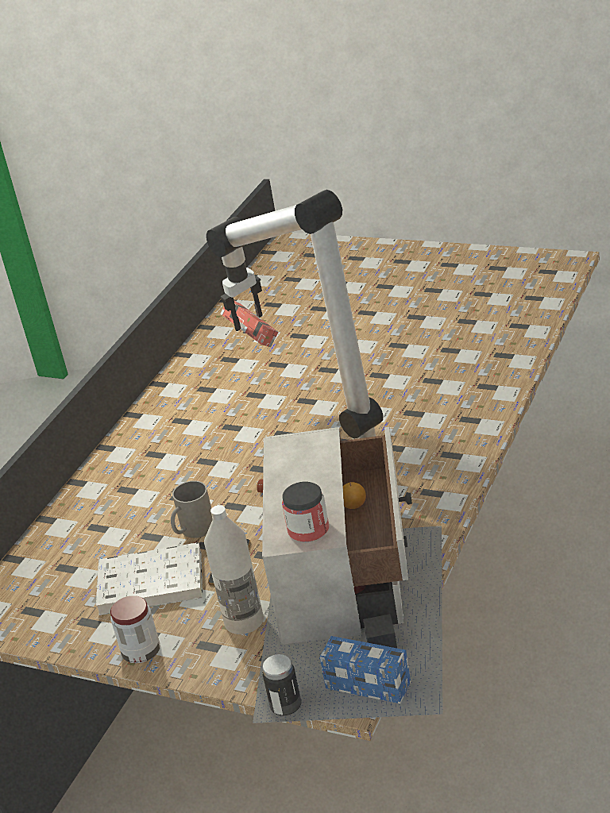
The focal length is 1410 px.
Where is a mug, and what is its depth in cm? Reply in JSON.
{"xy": [191, 509], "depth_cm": 329.9}
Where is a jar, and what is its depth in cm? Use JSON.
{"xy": [281, 684], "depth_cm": 277.9}
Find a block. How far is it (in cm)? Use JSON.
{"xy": [380, 630], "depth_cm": 291.1}
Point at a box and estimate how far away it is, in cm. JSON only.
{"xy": [252, 325], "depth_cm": 345.9}
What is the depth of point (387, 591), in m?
2.948
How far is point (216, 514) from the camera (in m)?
2.902
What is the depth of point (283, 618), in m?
2.963
